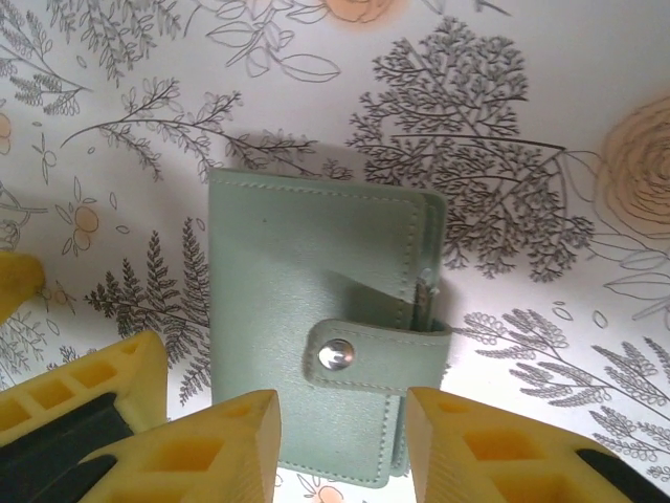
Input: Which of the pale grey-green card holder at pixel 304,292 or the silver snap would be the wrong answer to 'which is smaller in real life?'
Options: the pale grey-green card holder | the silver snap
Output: the pale grey-green card holder
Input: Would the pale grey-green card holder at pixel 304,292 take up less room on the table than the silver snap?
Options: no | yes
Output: no
